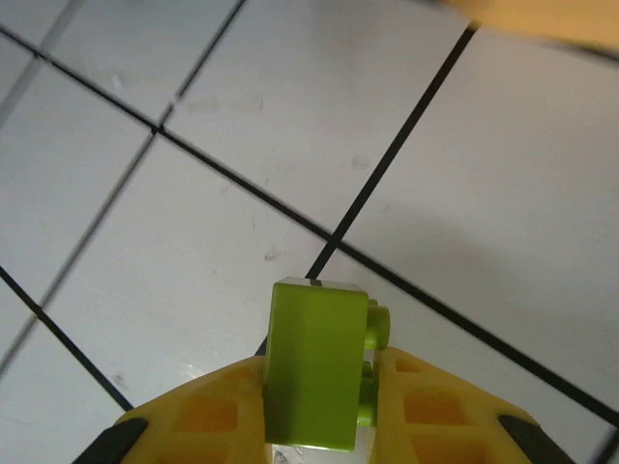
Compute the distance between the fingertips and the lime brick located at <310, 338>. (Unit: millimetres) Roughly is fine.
28 mm.
